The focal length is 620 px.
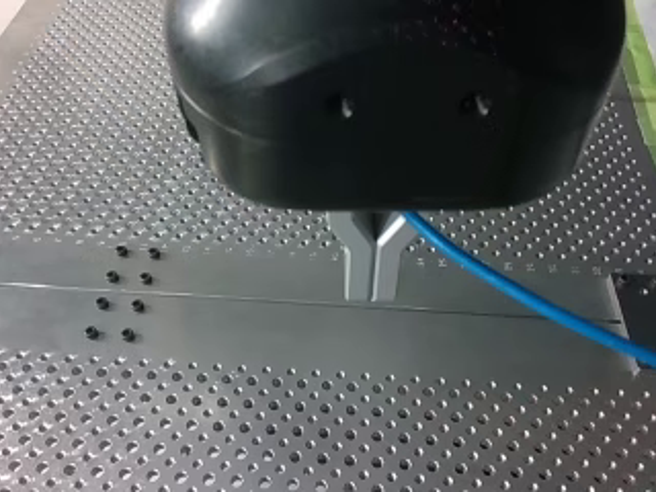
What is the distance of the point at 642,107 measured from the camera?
2.417ft

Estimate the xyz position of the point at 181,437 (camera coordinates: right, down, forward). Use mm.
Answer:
(-109, 142, 458)

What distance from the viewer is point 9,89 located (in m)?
0.74

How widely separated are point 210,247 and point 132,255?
0.234 feet

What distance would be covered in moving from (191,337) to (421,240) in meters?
0.23

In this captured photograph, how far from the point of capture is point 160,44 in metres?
0.81

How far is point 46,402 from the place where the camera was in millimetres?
475

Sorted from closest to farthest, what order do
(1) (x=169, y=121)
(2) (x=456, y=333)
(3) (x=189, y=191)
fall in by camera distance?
(2) (x=456, y=333), (3) (x=189, y=191), (1) (x=169, y=121)

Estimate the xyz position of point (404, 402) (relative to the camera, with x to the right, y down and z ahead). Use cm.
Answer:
(6.0, 12.2, 48.0)

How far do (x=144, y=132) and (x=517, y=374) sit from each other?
46.5 centimetres

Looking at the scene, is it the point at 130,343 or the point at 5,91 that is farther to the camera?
the point at 5,91

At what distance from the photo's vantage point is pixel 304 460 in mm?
448

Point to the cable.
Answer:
[538,308]

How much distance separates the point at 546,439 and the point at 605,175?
1.050ft

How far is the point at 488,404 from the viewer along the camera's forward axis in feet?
1.58

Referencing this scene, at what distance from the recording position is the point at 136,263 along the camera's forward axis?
568 millimetres

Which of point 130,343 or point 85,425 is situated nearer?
point 85,425

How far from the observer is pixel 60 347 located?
50.8cm
